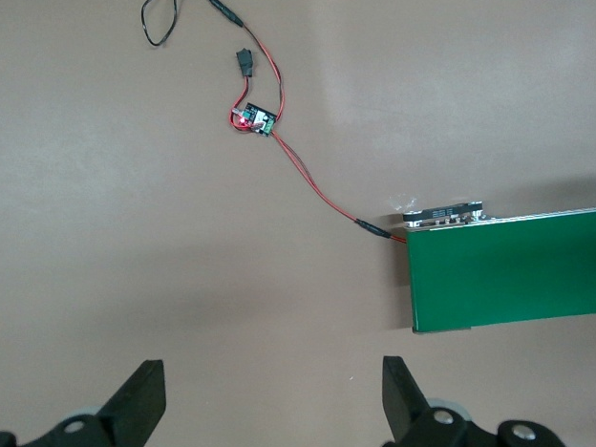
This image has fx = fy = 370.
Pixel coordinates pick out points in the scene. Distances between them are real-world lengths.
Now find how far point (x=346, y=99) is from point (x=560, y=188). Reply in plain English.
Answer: 359 millimeters or so.
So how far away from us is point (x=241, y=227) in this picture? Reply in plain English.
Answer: It's roughly 591 millimeters from the lens.
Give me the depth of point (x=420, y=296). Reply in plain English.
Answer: It's 529 millimeters away.
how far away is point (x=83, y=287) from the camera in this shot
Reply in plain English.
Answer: Estimated at 613 millimeters.
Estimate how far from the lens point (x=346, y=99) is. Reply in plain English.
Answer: Its depth is about 560 millimeters.
